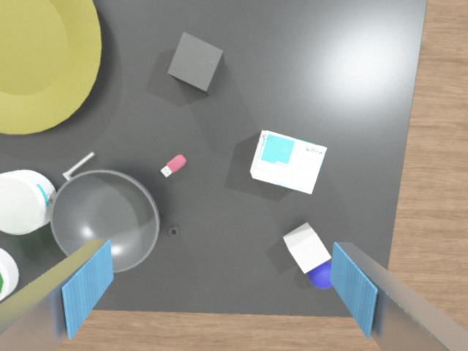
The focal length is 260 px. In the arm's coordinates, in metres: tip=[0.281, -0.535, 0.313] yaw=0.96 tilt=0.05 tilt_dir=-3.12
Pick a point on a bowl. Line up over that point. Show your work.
Bowl: pixel (106, 216)
Going straight down, the gripper lands at: (230, 172)
Error right in the image ≈ -0.179 m
Error up in the image ≈ -0.068 m
Image right, in the arm's axes = (cos(yaw), sin(yaw)) = (cos(0.96), sin(0.96)) = (0.574, 0.819)
Image up, in the arm's axes = (-sin(yaw), cos(yaw)) = (-0.819, 0.574)
Move = error right × image right + error up × image up = -0.179 × (0.574, 0.819) + (-0.068) × (-0.819, 0.574) = (-0.047, -0.186) m
New position = tip + move = (0.281, -0.535) + (-0.047, -0.186) = (0.234, -0.721) m
Length of the move = √((-0.047)² + (-0.186)²) = 0.192 m
Lined up to begin with (within 0.02 m)? 0.192 ≥ 0.02, so no
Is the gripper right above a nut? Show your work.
Nut: pixel (172, 233)
Going straight down, the gripper lands at: (230, 172)
Error right in the image ≈ -0.083 m
Error up in the image ≈ -0.092 m
Image right, in the arm's axes = (cos(yaw), sin(yaw)) = (cos(0.96), sin(0.96)) = (0.574, 0.819)
Image up, in the arm's axes = (-sin(yaw), cos(yaw)) = (-0.819, 0.574)
Move = error right × image right + error up × image up = -0.083 × (0.574, 0.819) + (-0.092) × (-0.819, 0.574) = (0.028, -0.121) m
New position = tip + move = (0.281, -0.535) + (0.028, -0.121) = (0.309, -0.656) m
Length of the move = √(0.028² + (-0.121)²) = 0.124 m
Lined up (within 0.02 m)? 0.124 ≥ 0.02, so no
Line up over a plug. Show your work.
Plug: pixel (174, 165)
Going straight down, the gripper lands at: (230, 172)
Error right in the image ≈ -0.077 m
Error up in the image ≈ 0.009 m
Image right, in the arm's axes = (cos(yaw), sin(yaw)) = (cos(0.96), sin(0.96)) = (0.574, 0.819)
Image up, in the arm's axes = (-sin(yaw), cos(yaw)) = (-0.819, 0.574)
Move = error right × image right + error up × image up = -0.077 × (0.574, 0.819) + 0.009 × (-0.819, 0.574) = (-0.052, -0.058) m
New position = tip + move = (0.281, -0.535) + (-0.052, -0.058) = (0.229, -0.593) m
Length of the move = √((-0.052)² + (-0.058)²) = 0.078 m
Lined up to begin with (within 0.02 m)? 0.078 ≥ 0.02, so no
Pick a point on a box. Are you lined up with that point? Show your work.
Box: pixel (287, 161)
Going straight down, the gripper lands at: (230, 172)
Error right in the image ≈ 0.069 m
Error up in the image ≈ 0.023 m
Image right, in the arm's axes = (cos(yaw), sin(yaw)) = (cos(0.96), sin(0.96)) = (0.574, 0.819)
Image up, in the arm's axes = (-sin(yaw), cos(yaw)) = (-0.819, 0.574)
Move = error right × image right + error up × image up = 0.069 × (0.574, 0.819) + 0.023 × (-0.819, 0.574) = (0.021, 0.070) m
New position = tip + move = (0.281, -0.535) + (0.021, 0.070) = (0.302, -0.465) m
Length of the move = √(0.021² + 0.070²) = 0.073 m
Lined up (within 0.02 m)? 0.073 ≥ 0.02, so no
